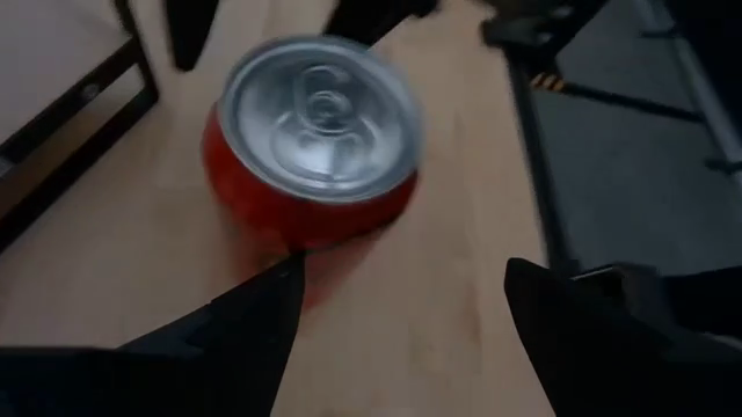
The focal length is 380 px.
1. State whether the red canned beverage located at (313,134) appears left or right of the gripper.
left
2. wrist camera: gripper needs up or down to point at the red canned beverage located at (313,134)?
up
3. what's the forward distance to the red canned beverage located at (313,134) from the fingertips along the gripper's axis
Use mm.
7
